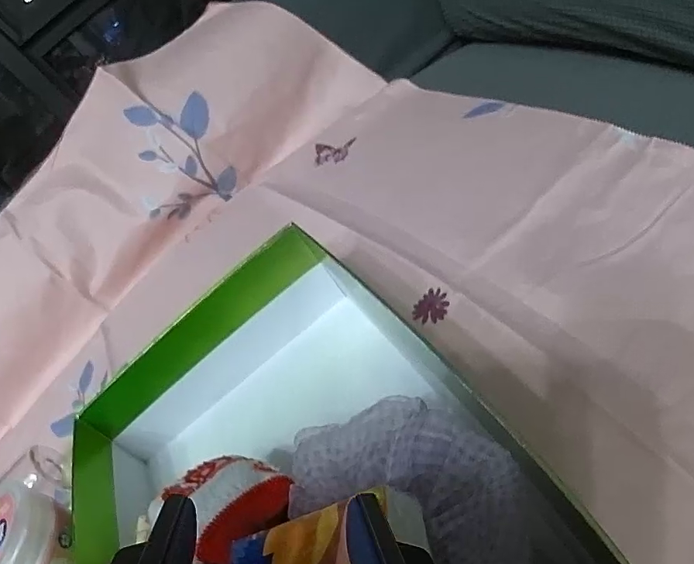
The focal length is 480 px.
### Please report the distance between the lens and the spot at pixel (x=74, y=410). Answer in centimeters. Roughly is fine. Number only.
43

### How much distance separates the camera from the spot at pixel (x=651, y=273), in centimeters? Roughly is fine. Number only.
23

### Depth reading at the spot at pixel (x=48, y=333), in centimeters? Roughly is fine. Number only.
54

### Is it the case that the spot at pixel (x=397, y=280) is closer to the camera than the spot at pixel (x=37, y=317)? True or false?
True.

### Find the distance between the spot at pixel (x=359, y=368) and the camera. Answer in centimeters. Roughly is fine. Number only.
28

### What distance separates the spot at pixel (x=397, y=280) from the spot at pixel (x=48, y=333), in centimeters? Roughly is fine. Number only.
48

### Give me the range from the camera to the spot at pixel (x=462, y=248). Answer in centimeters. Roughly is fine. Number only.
32

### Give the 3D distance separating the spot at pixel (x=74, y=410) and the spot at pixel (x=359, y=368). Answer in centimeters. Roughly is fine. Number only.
34

